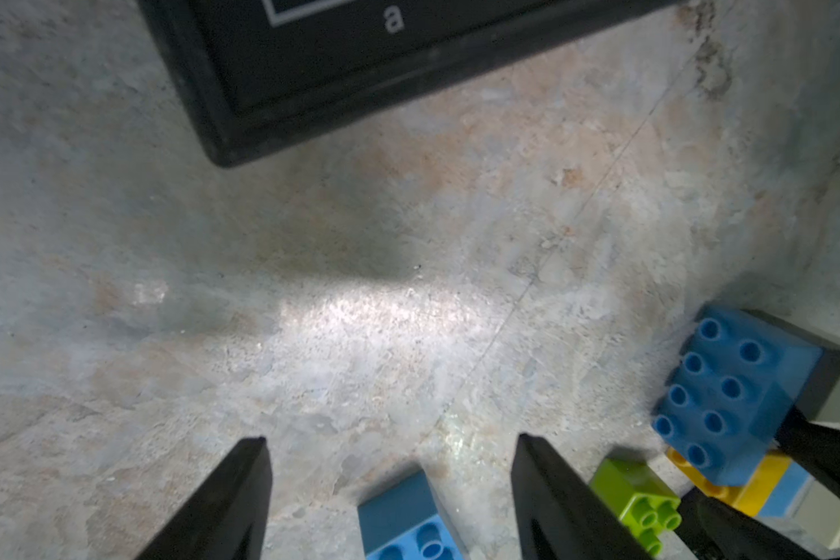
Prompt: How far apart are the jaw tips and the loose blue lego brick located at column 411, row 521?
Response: 6.9 cm

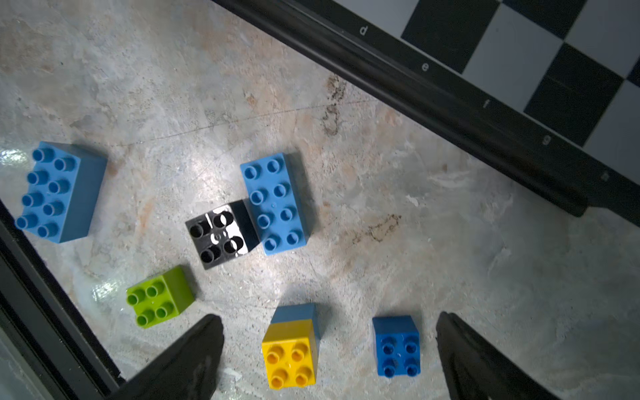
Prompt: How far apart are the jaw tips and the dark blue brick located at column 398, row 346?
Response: 10.3 cm

